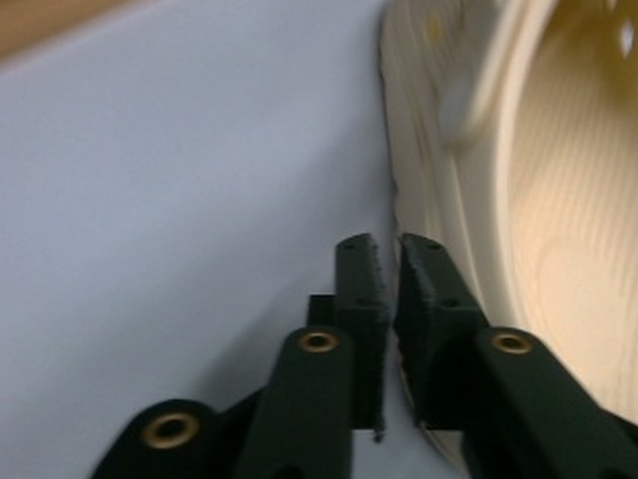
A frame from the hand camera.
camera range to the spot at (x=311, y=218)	167 mm
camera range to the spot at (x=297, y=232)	164 mm
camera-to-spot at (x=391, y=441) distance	130 mm
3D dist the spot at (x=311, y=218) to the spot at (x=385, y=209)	29 mm
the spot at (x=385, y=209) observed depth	173 mm
